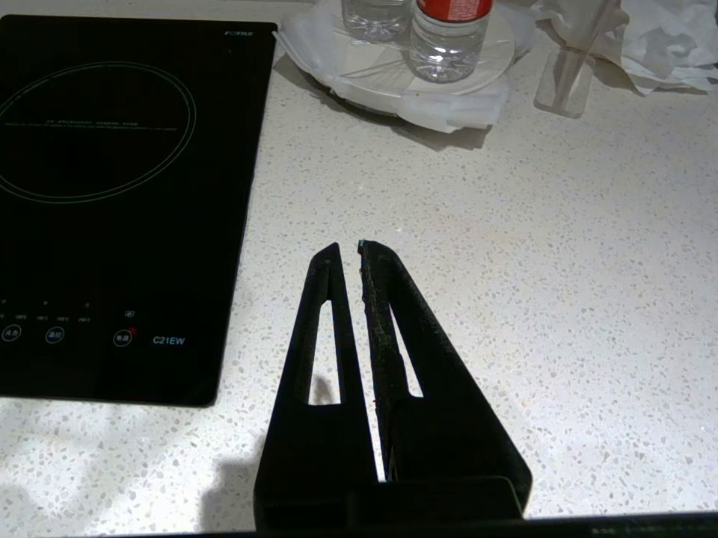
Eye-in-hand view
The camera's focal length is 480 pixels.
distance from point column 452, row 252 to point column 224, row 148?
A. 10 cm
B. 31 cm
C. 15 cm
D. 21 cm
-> D.
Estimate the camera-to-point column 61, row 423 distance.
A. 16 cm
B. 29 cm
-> B.
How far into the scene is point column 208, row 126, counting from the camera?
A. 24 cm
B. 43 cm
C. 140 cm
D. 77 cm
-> B.
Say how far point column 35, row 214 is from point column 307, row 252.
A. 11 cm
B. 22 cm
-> B.
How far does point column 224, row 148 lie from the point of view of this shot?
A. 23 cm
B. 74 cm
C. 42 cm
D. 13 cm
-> C.
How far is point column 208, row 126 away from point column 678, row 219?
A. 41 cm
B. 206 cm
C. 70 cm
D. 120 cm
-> A.
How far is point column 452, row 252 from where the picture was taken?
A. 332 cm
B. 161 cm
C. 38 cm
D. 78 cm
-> C.
